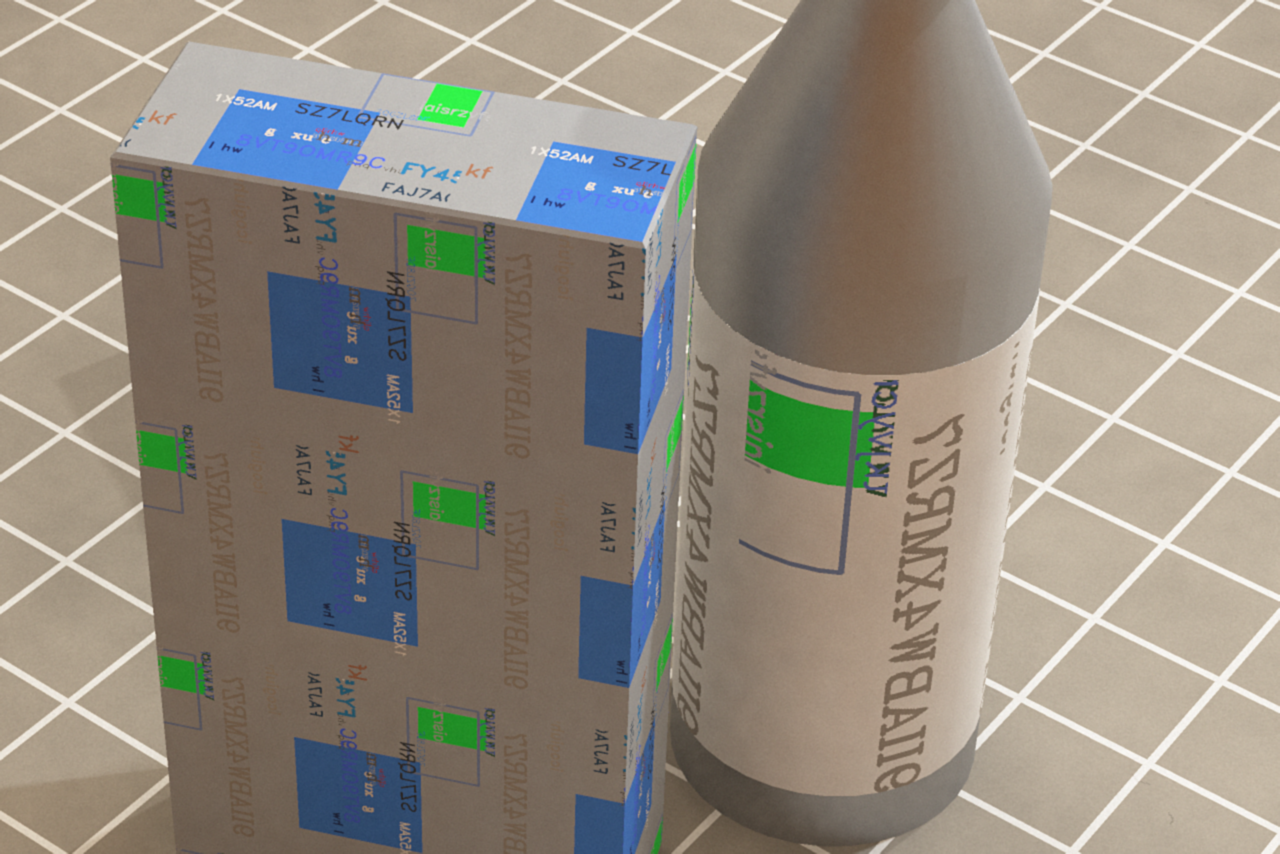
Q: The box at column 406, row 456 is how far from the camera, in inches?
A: 21.5 inches
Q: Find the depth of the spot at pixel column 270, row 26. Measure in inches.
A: 34.6 inches
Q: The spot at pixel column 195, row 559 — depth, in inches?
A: 22.6 inches
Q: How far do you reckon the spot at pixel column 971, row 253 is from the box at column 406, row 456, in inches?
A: 4.2 inches
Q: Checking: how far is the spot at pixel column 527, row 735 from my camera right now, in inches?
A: 22.9 inches
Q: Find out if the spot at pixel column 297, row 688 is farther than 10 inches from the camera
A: Yep
